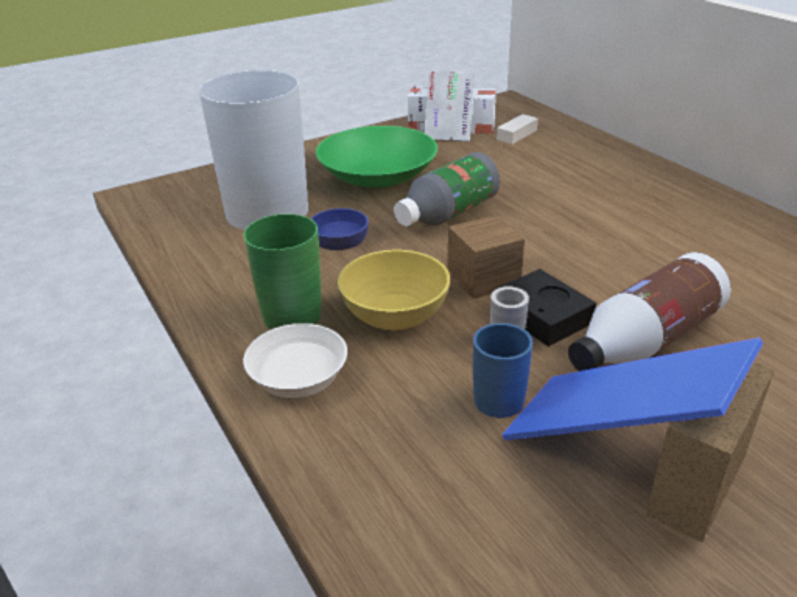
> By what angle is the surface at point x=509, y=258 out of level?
90 degrees.
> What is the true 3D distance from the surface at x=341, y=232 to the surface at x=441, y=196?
12.8 centimeters.
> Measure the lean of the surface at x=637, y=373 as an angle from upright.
54 degrees.
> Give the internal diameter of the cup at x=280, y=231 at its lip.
6.8 centimeters.
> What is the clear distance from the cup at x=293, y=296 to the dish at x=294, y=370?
1.1 centimeters.
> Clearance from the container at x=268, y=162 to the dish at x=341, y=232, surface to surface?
3.3 centimeters.
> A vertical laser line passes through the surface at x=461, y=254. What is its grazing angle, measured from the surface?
1 degree.
